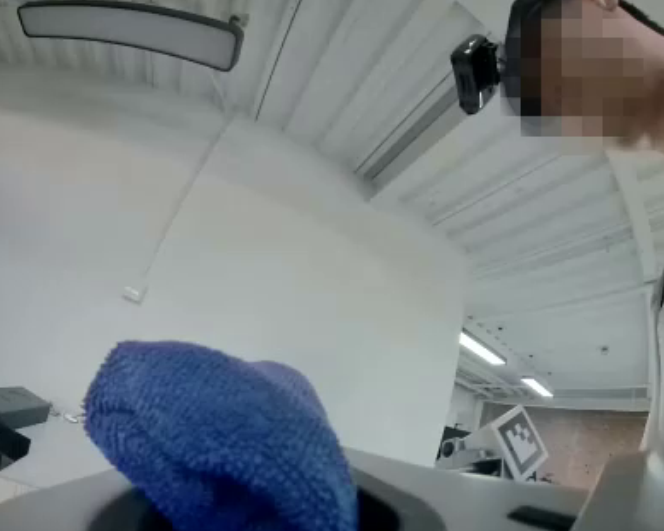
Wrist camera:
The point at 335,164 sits 169cm from the camera.
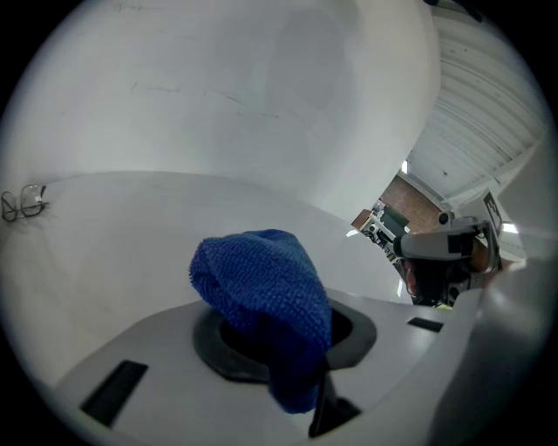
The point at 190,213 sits 17cm from the camera.
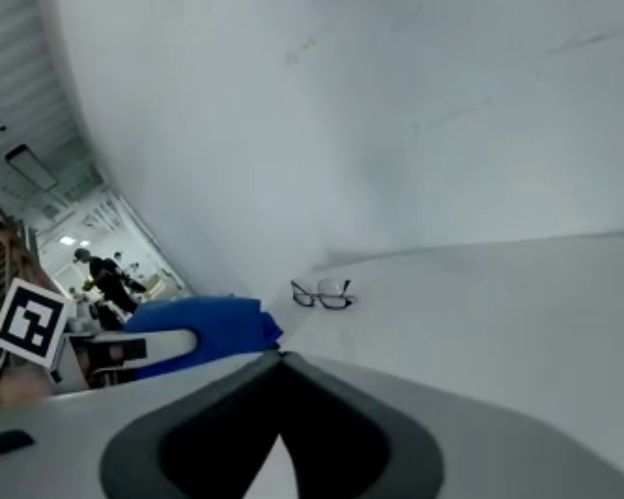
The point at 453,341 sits 26cm from the camera.
